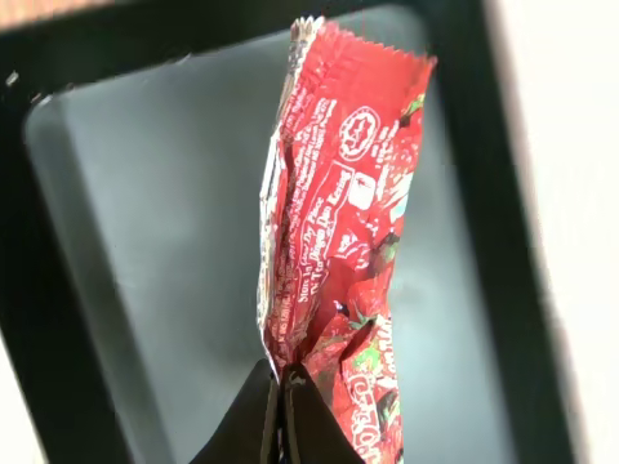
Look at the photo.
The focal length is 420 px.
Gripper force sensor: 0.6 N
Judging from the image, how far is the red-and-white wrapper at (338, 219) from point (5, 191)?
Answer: 0.144 meters.
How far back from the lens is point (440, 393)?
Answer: 0.192 meters.
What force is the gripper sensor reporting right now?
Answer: 0.6 N
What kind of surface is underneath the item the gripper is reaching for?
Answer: It is over a smooth, grey-green tray-like surface with a dark raised border.
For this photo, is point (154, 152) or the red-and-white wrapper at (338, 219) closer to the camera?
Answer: The red-and-white wrapper at (338, 219).
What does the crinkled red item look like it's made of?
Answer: Thin plastic or foil film
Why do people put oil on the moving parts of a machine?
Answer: Oil reduces friction, so the parts move smoothly and wear out more slowly.
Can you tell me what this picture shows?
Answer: A dark gripper is at a crumpled red wrapper with white printing, over a grey-green tray with a black border.
